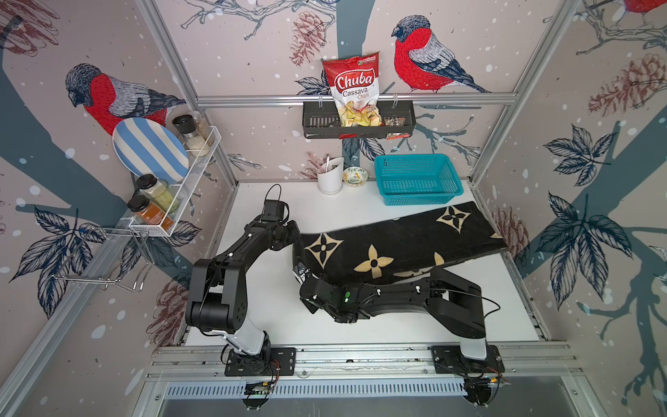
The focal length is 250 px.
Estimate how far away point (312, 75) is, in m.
0.917
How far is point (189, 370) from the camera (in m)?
0.746
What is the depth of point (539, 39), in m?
0.817
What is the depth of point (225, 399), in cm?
70.7
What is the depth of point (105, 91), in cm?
62.7
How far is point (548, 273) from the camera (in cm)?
84.2
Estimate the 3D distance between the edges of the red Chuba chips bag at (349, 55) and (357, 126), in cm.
21.8
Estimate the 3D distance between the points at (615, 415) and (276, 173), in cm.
138.8
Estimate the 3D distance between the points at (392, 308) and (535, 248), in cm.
69.3
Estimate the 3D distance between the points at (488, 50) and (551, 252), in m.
0.702
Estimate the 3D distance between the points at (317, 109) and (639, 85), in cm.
84.6
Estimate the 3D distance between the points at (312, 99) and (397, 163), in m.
0.516
